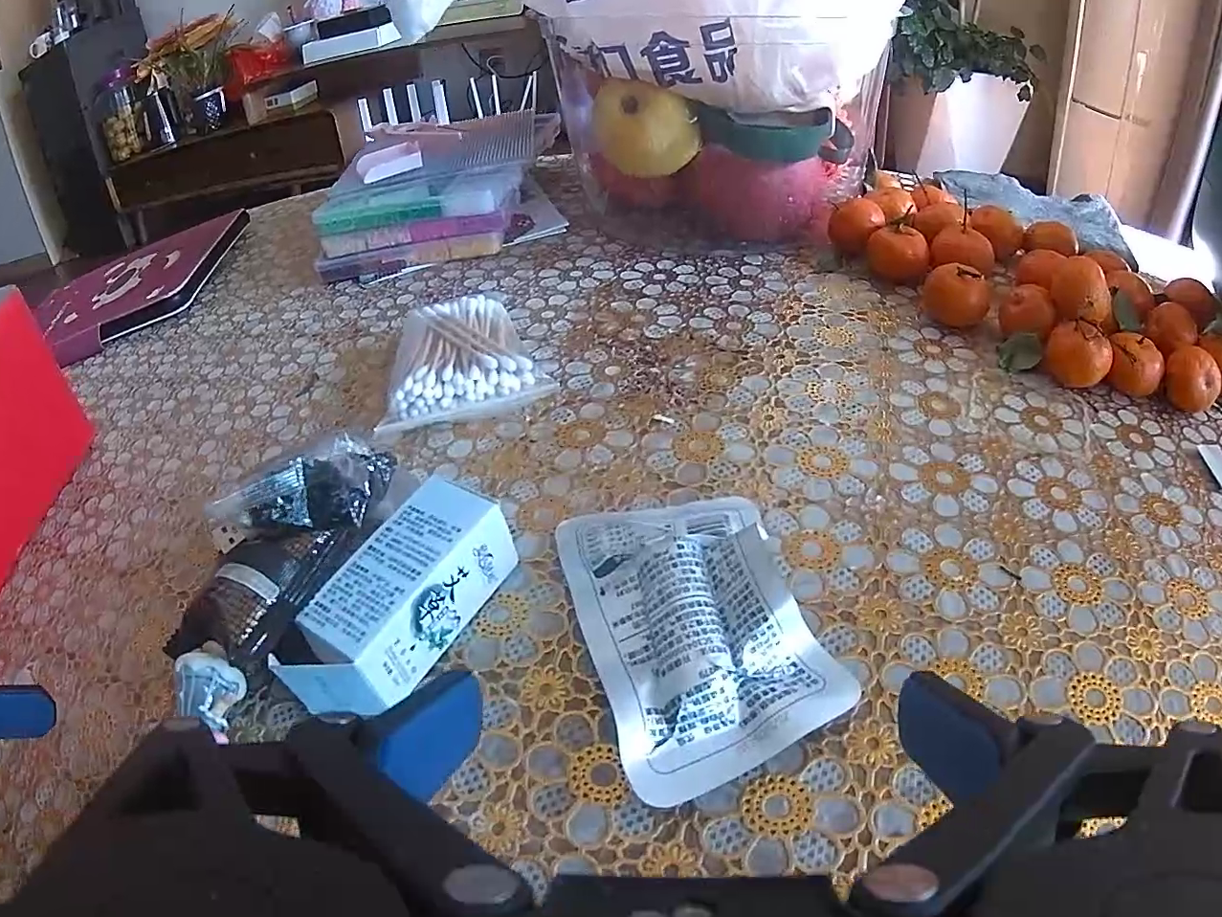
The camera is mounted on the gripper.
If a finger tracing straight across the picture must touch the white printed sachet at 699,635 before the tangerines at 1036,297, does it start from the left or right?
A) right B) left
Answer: B)
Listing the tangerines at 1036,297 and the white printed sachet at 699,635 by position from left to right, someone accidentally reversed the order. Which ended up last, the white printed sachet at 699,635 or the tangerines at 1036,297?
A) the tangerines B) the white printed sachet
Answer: B)
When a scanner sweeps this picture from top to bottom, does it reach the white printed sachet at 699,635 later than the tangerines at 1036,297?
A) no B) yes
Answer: B)
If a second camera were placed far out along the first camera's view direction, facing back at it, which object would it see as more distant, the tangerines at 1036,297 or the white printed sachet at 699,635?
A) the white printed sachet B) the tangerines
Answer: A)
